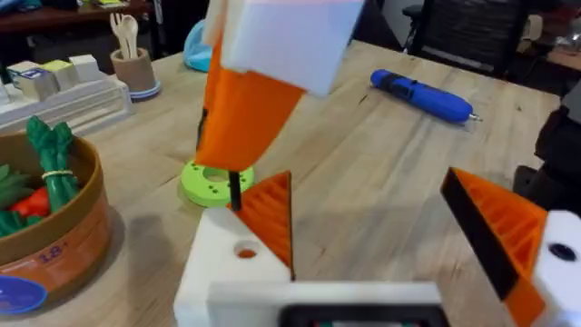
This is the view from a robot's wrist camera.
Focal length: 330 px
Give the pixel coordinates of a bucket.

50,227

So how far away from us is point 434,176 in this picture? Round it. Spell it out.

Forty-seven centimetres.

